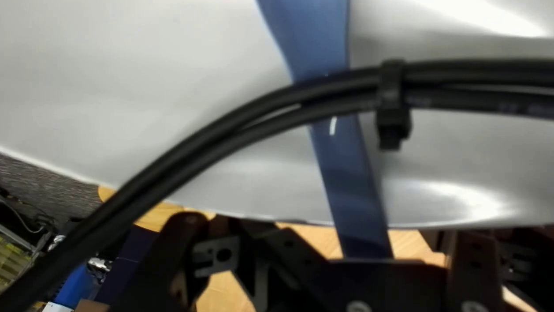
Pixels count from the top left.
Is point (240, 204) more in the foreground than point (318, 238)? yes
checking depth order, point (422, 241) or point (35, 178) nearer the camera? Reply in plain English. Of the two, point (422, 241) and point (35, 178), the one nearest the camera is point (422, 241).
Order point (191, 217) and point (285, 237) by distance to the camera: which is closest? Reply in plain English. Checking point (191, 217) against point (285, 237), the one with less depth is point (285, 237).
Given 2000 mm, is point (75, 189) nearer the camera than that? no
